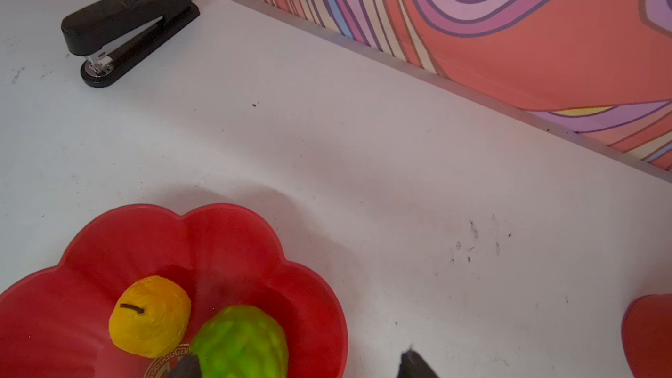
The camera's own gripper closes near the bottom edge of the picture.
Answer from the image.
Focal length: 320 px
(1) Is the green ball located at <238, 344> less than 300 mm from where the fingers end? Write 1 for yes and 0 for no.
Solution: 1
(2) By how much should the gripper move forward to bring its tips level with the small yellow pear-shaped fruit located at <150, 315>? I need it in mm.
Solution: 90 mm
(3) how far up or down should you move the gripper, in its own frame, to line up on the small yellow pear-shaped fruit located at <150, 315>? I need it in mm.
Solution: 74 mm down
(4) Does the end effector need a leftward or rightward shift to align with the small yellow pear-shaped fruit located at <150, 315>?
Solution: Left
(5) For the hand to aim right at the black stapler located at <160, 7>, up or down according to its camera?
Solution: Up
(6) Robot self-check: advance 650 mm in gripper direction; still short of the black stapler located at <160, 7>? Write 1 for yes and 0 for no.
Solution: 0
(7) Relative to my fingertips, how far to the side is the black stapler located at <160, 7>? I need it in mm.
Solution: 150 mm left
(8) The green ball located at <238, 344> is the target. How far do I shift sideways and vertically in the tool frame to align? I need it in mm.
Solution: 37 mm left, 82 mm down
